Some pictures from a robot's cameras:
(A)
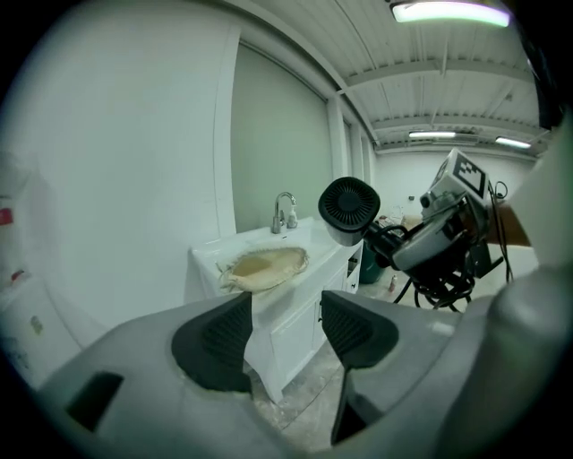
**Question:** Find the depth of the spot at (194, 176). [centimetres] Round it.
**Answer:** 53 centimeters

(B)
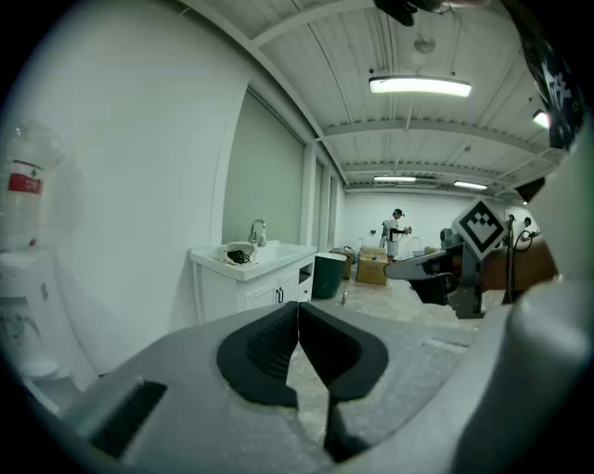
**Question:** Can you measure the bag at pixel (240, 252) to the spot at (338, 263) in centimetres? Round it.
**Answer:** 137 centimeters

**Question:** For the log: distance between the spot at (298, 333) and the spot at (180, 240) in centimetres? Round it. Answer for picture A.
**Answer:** 63 centimeters

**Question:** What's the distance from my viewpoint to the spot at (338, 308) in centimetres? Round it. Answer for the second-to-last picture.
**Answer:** 7 centimeters

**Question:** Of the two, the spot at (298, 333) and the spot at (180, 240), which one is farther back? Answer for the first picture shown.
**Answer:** The spot at (180, 240)

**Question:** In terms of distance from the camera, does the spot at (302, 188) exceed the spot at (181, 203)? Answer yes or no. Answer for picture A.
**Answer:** Yes

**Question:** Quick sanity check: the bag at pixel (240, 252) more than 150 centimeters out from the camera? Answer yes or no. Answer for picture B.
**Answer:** No

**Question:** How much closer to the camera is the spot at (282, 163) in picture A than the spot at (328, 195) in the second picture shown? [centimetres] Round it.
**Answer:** 229 centimeters

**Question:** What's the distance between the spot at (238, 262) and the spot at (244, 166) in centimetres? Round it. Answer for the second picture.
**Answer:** 105 centimeters

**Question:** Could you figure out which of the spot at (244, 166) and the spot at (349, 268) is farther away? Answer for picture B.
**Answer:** The spot at (349, 268)

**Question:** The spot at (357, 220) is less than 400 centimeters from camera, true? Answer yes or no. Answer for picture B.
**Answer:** No

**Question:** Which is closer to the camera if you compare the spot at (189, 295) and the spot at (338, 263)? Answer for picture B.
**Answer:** The spot at (189, 295)

